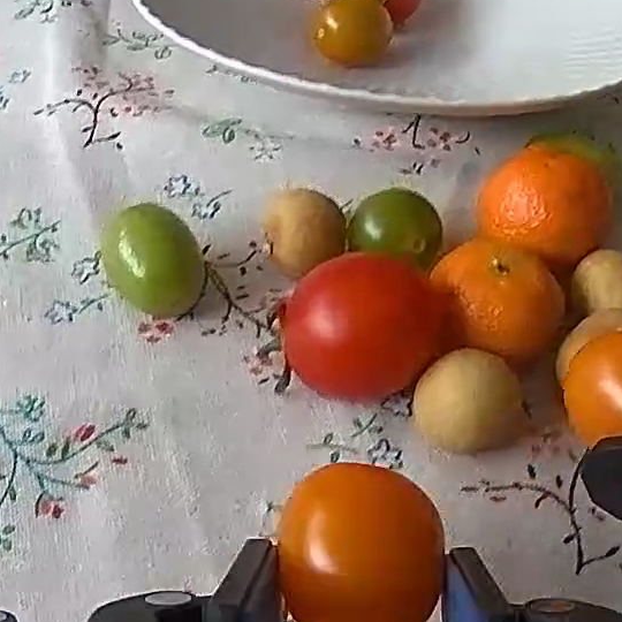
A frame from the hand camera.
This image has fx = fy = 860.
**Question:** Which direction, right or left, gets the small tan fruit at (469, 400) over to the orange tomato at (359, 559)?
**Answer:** left

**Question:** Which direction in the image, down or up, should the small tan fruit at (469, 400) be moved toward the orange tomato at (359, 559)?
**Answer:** down

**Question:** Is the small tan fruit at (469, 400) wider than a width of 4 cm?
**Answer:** no

